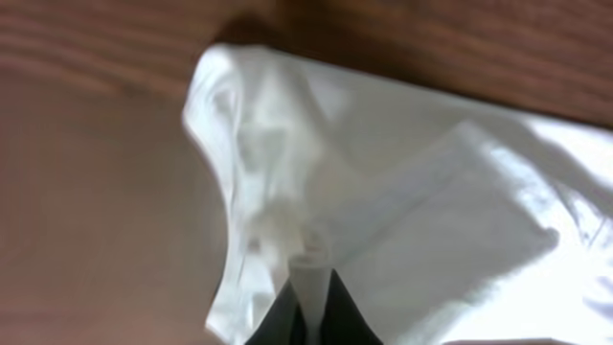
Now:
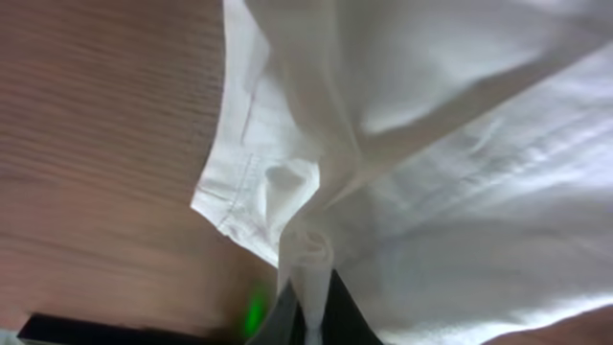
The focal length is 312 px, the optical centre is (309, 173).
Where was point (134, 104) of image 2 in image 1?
[175, 264]
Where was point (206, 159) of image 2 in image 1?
[214, 292]
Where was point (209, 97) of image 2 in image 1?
[217, 256]
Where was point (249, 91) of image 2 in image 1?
[239, 252]
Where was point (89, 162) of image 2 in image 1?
[139, 301]
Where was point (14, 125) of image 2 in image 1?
[99, 282]
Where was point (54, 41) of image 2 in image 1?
[138, 237]
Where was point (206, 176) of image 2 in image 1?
[214, 303]
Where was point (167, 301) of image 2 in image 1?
out of view
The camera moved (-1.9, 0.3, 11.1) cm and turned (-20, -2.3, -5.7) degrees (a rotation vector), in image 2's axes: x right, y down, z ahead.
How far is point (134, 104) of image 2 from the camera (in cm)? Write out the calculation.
Match in image 1: (175, 264)
Lens distortion: small
Without the rotation = (175, 264) rotated by (20, 2.3, 5.7) degrees = (191, 140)
Disparity in x = 191 - 134 = 57 px
Pixels from centre = 191 - 309 = -118 px
Depth = (focal length · move right - pixels from centre · move ahead) / disparity = (312 · (-1.9) - (-118) · 11.1) / 57 = (-592.8 - (-1309.8)) / 57 = 717 / 57 = 12.6 cm
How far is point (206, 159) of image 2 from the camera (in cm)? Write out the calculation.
Match in image 1: (214, 292)
Lens distortion: small
Without the rotation = (214, 292) rotated by (20, 2.3, 5.7) degrees = (228, 169)
Disparity in x = 228 - 206 = 22 px
Pixels from centre = 228 - 309 = -81 px
Depth = (focal length · move right - pixels from centre · move ahead) / disparity = (312 · (-1.9) - (-81) · 11.1) / 22 = (-592.8 - (-899.1)) / 22 = 306.3 / 22 = 13.9 cm
